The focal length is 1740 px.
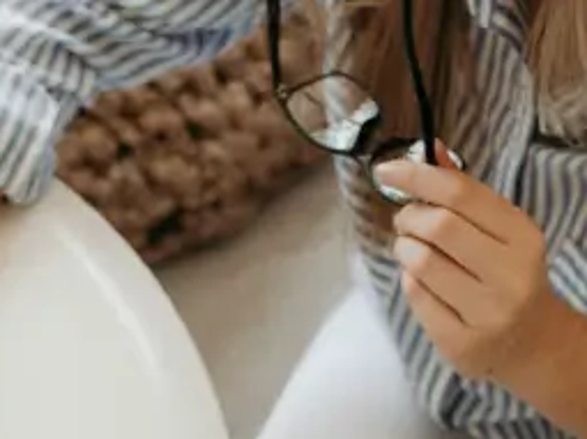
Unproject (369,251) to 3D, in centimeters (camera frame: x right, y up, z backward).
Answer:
(4, -2, -101)

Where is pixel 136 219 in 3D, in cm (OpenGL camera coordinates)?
(-13, 0, -146)

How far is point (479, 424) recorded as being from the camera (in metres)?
1.02

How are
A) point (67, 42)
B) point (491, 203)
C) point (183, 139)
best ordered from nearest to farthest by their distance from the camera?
point (491, 203)
point (67, 42)
point (183, 139)

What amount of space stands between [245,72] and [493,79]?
0.53m

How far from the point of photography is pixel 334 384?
3.49 feet

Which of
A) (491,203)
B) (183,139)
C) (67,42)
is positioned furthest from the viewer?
(183,139)

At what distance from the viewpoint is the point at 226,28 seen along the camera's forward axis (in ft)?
3.29

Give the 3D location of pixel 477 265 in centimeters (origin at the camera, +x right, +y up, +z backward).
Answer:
(8, -2, -78)

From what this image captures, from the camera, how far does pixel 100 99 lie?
1349mm

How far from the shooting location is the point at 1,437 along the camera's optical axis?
0.80m

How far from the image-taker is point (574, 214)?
0.90 meters

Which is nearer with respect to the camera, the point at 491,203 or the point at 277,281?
the point at 491,203

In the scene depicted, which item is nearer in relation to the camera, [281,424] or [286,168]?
[281,424]

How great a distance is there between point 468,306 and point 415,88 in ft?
0.48

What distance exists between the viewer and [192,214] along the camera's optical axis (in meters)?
1.51

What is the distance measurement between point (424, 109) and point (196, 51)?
228 millimetres

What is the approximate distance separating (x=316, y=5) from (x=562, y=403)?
0.25 meters

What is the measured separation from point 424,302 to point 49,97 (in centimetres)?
26

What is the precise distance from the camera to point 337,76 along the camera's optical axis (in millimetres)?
935

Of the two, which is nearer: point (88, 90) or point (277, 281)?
point (88, 90)

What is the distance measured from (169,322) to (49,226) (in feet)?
0.29

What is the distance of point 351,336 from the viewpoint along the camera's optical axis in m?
1.10
